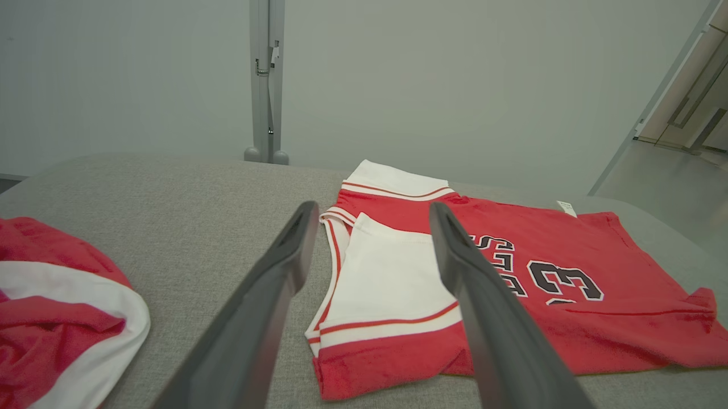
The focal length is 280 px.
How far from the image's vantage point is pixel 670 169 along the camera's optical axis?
230.7 centimetres

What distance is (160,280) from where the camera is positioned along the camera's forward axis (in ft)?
0.687

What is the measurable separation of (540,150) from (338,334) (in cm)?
77.4

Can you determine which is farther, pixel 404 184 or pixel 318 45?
pixel 318 45

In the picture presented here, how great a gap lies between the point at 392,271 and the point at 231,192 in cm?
20.2

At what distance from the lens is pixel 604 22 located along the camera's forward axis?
569mm

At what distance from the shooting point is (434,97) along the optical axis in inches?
25.29

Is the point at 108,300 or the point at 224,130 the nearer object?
the point at 108,300

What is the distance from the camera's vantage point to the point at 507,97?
0.653 meters

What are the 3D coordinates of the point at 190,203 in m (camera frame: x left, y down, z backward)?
(0.180, 0.007, -0.283)

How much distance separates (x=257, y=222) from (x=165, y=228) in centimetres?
8.2

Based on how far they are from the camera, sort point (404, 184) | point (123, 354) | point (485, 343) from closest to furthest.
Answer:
point (485, 343) < point (123, 354) < point (404, 184)

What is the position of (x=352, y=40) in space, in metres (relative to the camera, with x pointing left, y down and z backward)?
(0.024, -0.322, -0.565)

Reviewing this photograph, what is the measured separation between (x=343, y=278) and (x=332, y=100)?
49.7 cm

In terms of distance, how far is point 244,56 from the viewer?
552mm

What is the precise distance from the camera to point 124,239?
232mm

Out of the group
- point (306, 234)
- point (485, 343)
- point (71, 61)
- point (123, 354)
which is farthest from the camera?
point (71, 61)

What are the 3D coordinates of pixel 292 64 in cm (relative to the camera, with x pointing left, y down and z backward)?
(15.2, -28.0, -58.1)

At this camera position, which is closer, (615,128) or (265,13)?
(265,13)

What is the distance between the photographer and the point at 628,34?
1.915 ft

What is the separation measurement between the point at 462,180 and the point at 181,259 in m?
0.701

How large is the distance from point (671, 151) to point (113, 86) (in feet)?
13.664

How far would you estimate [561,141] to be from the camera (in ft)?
2.383
